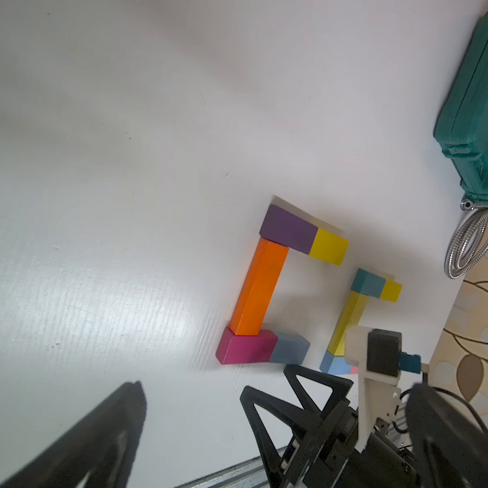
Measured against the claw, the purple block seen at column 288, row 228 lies right.
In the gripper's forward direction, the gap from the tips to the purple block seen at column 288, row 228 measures 0.17 metres.
